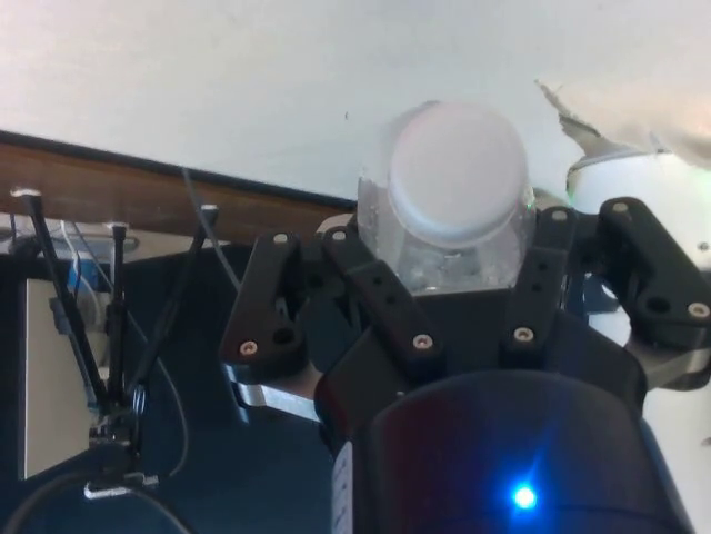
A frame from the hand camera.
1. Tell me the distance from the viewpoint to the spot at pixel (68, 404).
Approximately 54.3in.
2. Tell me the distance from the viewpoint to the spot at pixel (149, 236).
Approximately 58.7in.
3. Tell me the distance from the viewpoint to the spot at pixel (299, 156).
Approximately 26.2in.
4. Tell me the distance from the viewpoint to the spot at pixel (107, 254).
Approximately 64.1in.
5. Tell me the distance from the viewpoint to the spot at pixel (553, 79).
Approximately 18.9in.
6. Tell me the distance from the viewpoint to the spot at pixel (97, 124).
Approximately 22.5in.
